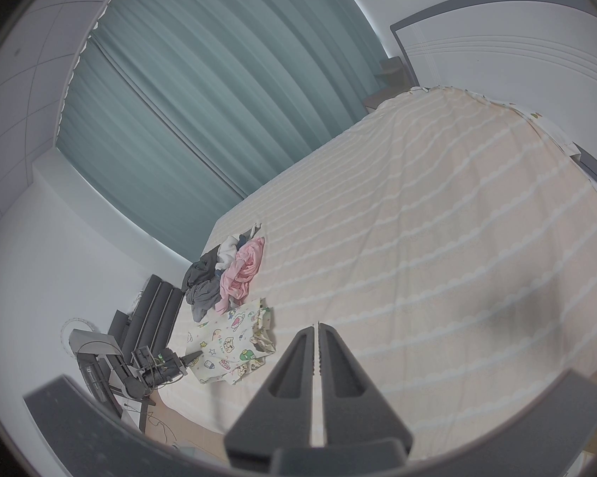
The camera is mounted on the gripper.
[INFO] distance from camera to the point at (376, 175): 23.9 inches
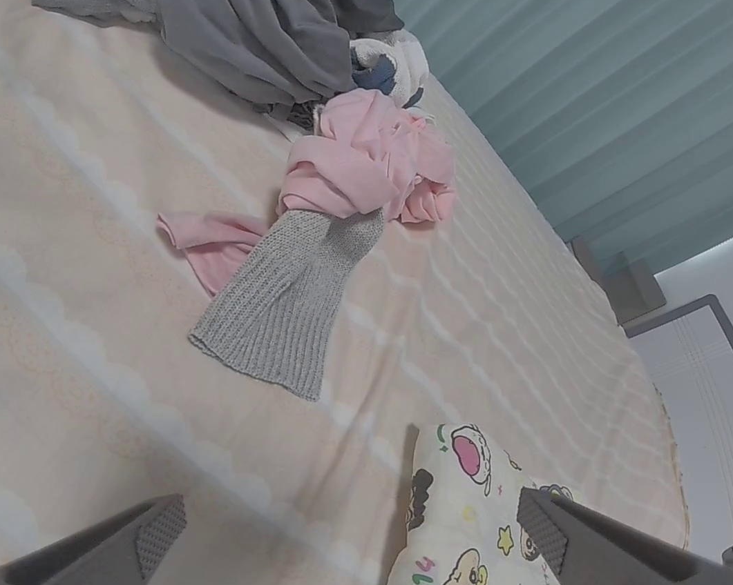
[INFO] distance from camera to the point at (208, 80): 11.6 inches
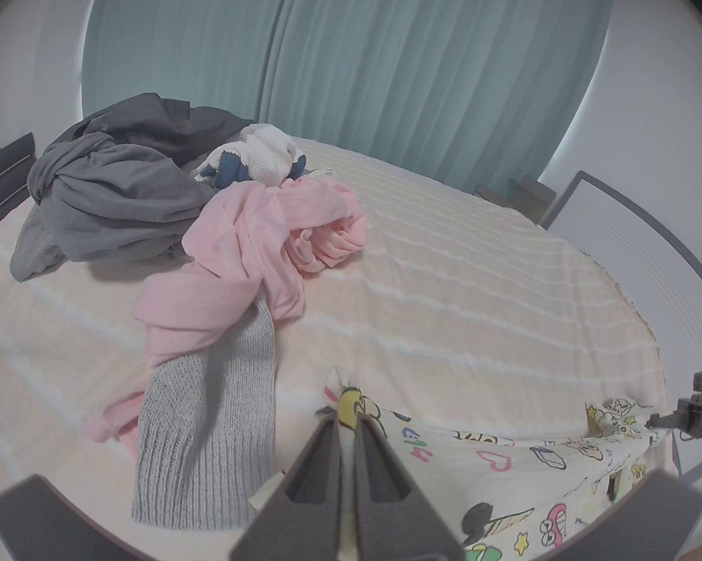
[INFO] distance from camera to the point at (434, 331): 9.6 inches
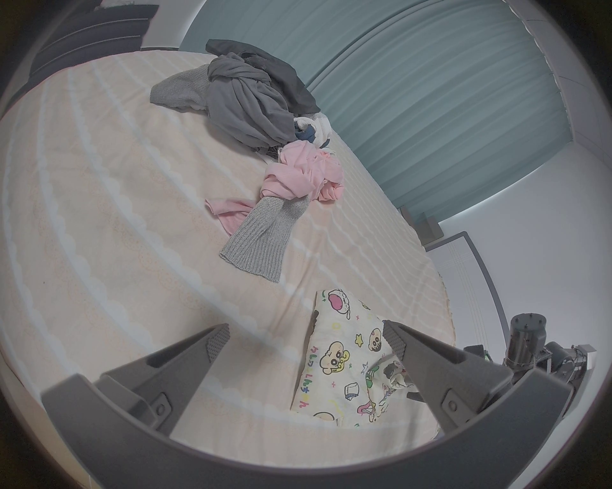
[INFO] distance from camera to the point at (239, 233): 7.7 inches
